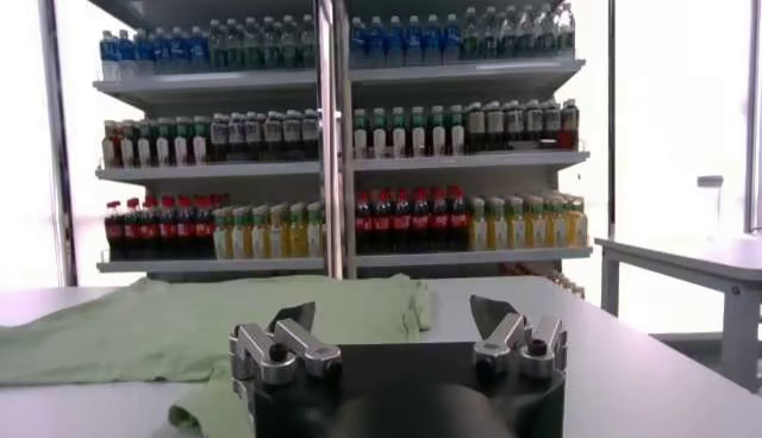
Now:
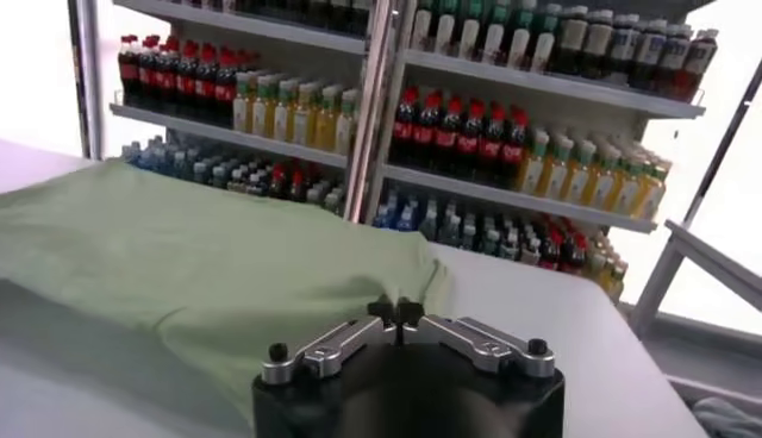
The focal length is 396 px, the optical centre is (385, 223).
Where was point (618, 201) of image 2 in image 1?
[555, 237]
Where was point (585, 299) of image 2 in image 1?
[534, 286]
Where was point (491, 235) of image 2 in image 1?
hidden
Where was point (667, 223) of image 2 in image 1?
[596, 241]
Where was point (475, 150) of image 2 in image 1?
[428, 225]
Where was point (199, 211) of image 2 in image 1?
[225, 295]
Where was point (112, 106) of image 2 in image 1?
[99, 265]
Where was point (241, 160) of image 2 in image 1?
hidden
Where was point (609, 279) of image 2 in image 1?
hidden
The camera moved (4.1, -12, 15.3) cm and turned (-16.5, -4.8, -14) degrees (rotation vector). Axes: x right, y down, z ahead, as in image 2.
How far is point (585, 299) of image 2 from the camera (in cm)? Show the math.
Same point in image 1: (534, 286)
Lens distortion: small
Corrected for the turn = (534, 286) rotated by (16.5, 4.8, 14) degrees = (564, 211)
Shift in y = 211 - 299 = -88 px
Pixels from centre = 211 - 223 = -12 px
Depth = (focal length * move down - pixels from centre * move ahead) / shift = (396 * (-12) - (-12) * 15.3) / (-88) = (-4752 - (-183.6)) / (-88) = -4568.4 / (-88) = 51.9 cm
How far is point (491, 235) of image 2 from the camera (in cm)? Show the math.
Same point in image 1: hidden, so can't triangulate
Depth ≈ 131.1 cm
